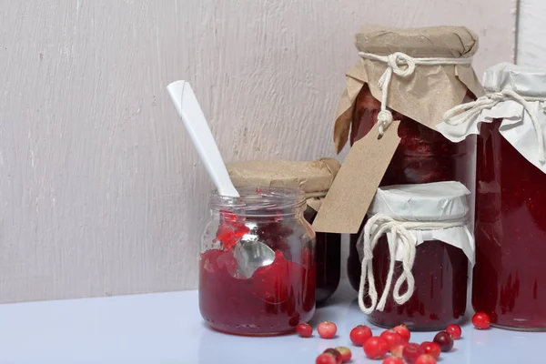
**The jar with brown paper lid at 411,102 — real length? Reply in plain English.**
The length of the jar with brown paper lid at 411,102 is about 16.8cm.

**Can you estimate how wide the small open jar at 268,282 actually is? Reply in plain English.**
The small open jar at 268,282 is roughly 6.8cm across.

**What's the minimum gripper opening that fits around the jar with brown paper lid at 411,102? Reply in plain English.**
The estimated width of the jar with brown paper lid at 411,102 is 8.7cm.

**From this photo, how wide is the white fabric jar cover at 411,231? Reply in plain English.**
Width-wise, the white fabric jar cover at 411,231 comes in at 7.1cm.

**How much length does the brown paper tag have? Reply in plain English.**
End to end, the brown paper tag spans about 8.0cm.

